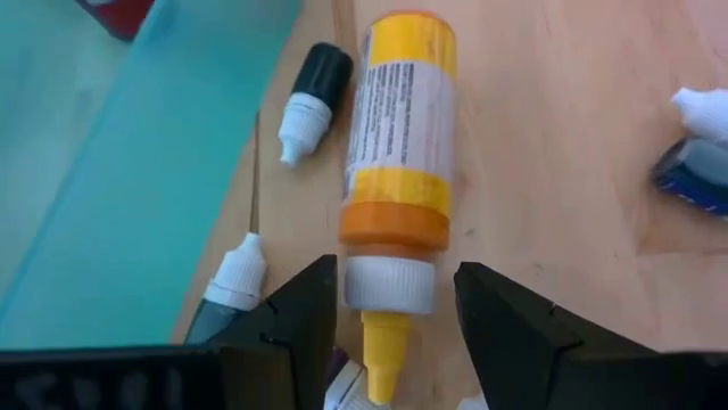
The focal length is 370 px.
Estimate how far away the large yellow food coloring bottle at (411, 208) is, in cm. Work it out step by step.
Real size ≈ 3.1 cm
Opposite edges: (345, 204), (449, 211)
Size in the image = √((449 − 345)² + (211 − 204)²) = 104 px
Depth = focal length × real size / size in the image = 370 × 3.1 / 104 = 11.0 cm
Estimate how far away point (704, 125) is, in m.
0.122
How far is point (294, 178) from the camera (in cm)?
14.4
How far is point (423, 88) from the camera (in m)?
0.112
